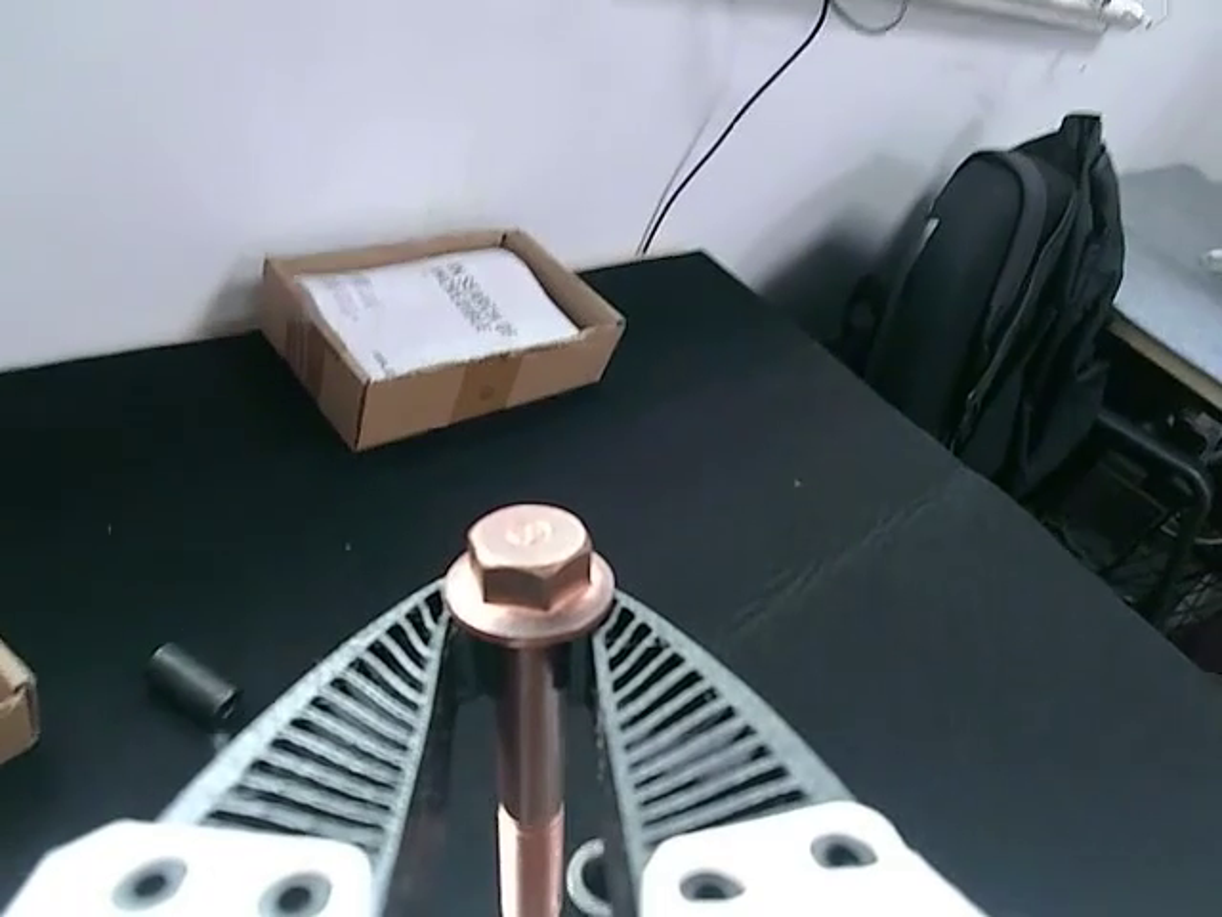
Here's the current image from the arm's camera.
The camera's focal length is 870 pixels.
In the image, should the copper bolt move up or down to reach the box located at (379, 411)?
up
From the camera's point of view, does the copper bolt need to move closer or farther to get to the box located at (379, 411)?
farther
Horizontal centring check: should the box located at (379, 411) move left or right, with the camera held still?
right
